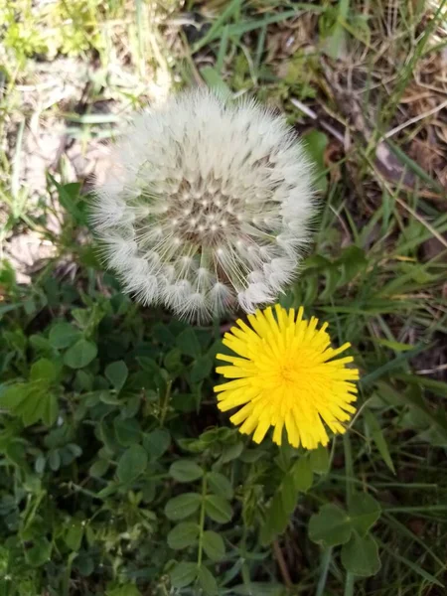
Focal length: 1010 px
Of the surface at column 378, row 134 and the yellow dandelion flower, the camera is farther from the surface at column 378, row 134.
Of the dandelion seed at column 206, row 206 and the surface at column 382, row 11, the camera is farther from the surface at column 382, row 11.
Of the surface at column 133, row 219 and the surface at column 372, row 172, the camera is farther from the surface at column 372, row 172.
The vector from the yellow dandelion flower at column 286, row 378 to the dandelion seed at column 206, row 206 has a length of 49 millimetres.
